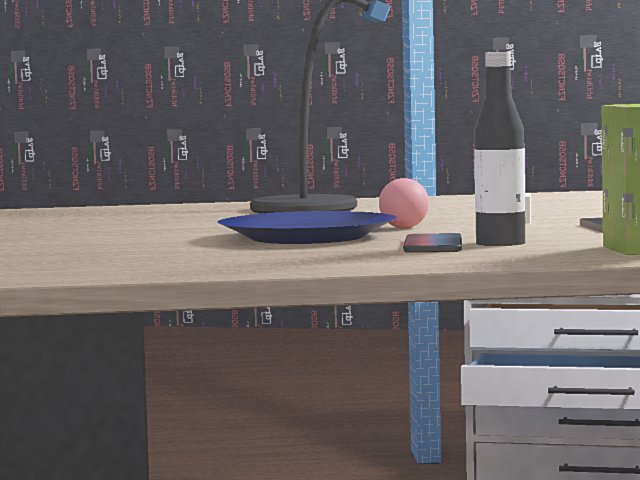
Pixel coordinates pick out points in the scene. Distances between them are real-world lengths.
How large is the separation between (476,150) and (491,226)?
0.306 ft

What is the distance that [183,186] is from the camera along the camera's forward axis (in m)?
5.762

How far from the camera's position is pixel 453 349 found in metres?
5.237

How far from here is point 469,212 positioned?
2575 millimetres

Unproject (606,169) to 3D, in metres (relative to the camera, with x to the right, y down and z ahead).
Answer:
(0.333, -0.082, 2.063)

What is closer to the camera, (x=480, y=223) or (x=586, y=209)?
(x=480, y=223)

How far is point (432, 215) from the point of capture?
8.340 feet

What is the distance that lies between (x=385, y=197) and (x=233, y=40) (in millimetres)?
3399

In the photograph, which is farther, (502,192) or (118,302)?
(502,192)

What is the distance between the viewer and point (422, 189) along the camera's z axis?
2346 millimetres

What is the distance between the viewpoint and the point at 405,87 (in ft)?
12.434

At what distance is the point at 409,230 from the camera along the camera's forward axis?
2.336m

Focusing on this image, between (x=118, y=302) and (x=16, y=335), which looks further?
(x=16, y=335)

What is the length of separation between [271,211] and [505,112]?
595 millimetres

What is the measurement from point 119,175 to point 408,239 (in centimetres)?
375.2

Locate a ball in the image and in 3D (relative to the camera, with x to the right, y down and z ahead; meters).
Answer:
(404, 202), at (0.111, -0.049, 2.327)

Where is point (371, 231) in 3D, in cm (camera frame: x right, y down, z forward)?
(6.5, -1.1, 224.8)

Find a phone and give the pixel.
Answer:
(433, 242)

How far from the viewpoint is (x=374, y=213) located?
233.5cm
